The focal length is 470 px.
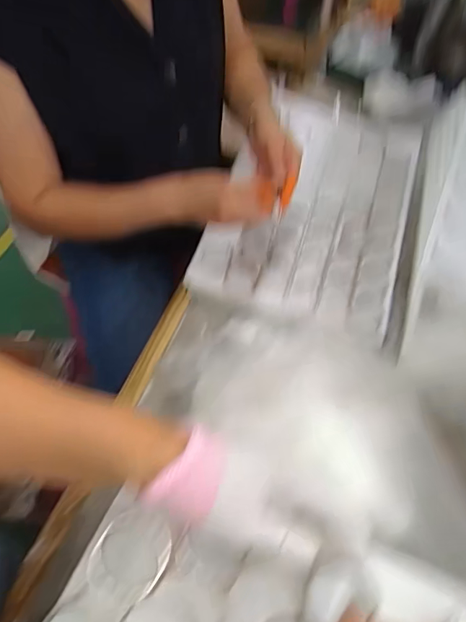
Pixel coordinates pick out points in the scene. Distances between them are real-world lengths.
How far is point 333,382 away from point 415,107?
673 millimetres

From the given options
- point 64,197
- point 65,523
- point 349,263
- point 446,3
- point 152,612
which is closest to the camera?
point 152,612

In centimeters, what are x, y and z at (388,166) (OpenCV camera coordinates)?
(27.8, -25.8, 83.4)

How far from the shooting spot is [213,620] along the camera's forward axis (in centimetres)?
31.1

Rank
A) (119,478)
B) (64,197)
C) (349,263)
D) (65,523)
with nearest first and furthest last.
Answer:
(119,478), (65,523), (64,197), (349,263)

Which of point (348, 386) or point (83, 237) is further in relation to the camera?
point (83, 237)

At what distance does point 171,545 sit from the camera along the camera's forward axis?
325 mm

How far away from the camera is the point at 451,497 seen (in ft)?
1.989

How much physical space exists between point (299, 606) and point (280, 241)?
52.6 centimetres

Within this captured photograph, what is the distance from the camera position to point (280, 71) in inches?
51.22

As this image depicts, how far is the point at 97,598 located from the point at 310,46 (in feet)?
4.210

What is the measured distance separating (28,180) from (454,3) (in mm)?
815

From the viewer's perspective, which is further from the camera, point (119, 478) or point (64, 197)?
point (64, 197)

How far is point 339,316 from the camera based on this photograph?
2.261 ft

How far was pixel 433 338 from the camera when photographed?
22.66 inches

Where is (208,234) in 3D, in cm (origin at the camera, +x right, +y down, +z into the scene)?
(-3.6, -11.4, 69.2)

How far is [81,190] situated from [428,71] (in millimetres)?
747

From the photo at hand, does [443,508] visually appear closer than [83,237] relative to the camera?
Yes

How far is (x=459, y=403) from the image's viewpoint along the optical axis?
0.602 meters

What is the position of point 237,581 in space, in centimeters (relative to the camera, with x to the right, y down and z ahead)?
(0.3, 18.5, 31.8)

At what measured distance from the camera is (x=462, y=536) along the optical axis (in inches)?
23.26

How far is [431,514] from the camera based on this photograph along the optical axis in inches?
24.09

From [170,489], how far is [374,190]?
68.3cm
